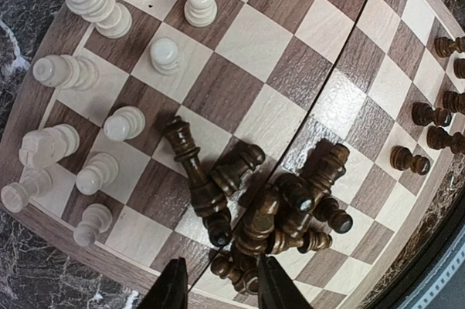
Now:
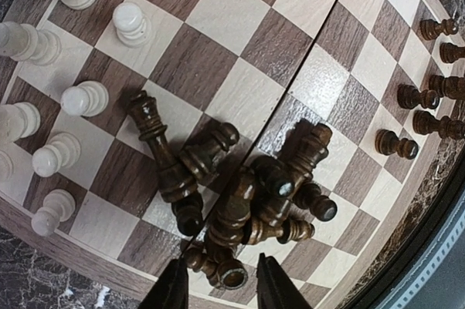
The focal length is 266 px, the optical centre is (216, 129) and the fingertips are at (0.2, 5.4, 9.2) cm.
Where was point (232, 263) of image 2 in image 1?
[257, 270]
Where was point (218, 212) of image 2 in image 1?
[244, 224]
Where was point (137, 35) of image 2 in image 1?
[172, 66]
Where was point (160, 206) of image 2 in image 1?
[191, 218]
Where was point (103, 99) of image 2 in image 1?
[140, 124]
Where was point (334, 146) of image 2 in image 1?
[352, 163]
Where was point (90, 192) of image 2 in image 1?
[127, 206]
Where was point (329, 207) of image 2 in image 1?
[345, 221]
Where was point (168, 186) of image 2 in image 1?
[200, 203]
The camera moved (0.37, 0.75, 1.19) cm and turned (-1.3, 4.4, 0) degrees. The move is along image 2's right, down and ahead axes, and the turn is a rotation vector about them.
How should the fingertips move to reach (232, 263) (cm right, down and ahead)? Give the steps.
Match in image 1: (257, 270)
Lens distortion: too large to triangulate
Depth ≈ 10.7 cm
Right of the camera ≈ 0.7 cm
Down from the camera ≈ 5.9 cm
From the fingertips = (right, down, depth) − fingertips = (0.7, 5.9, 10.7) − (0.2, 5.4, 9.2) = (0.5, 0.5, 1.5) cm
Would closing now pinch that exact spot? maybe
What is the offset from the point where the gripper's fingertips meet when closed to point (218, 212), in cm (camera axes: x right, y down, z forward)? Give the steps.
Match in image 1: (244, 224)
Lens distortion: small
Without the rotation = (244, 224) rotated by (1.3, -4.4, 0) degrees = (223, 217)
Disparity in x = 223 − 218 = 5 px, too small to triangulate
Depth ≈ 12.1 cm
Right of the camera = (x − centre x) × depth / focal length = (218 − 216) × 12.1 / 266 = 0.1 cm
Down from the camera = (y − centre y) × depth / focal length = (212 − 129) × 12.1 / 266 = 3.8 cm
From the fingertips = (right, down, depth) − fingertips = (0.1, 3.8, 12.1) − (0.2, 5.4, 9.2) = (-0.1, -1.6, 2.9) cm
Would closing now pinch that exact spot? no
